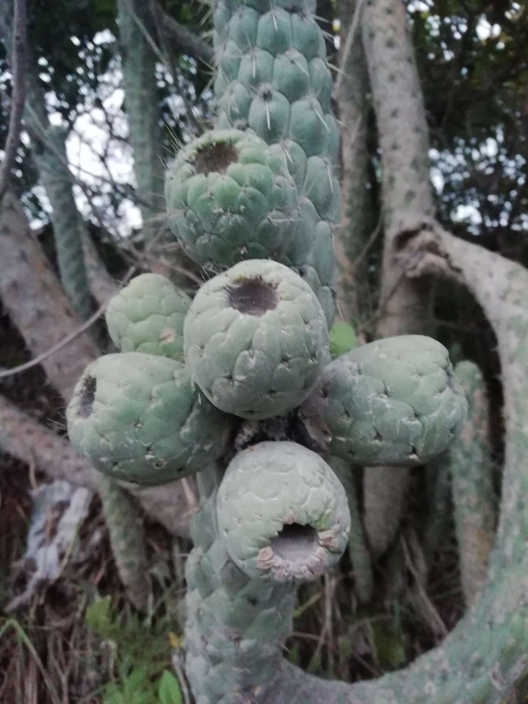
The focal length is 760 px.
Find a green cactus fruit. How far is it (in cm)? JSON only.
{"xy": [387, 403], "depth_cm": 24.5}
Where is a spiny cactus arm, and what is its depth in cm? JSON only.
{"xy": [474, 484], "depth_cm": 44.2}
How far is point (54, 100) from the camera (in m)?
0.558
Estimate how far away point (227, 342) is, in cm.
20.9
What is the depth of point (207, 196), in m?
0.224
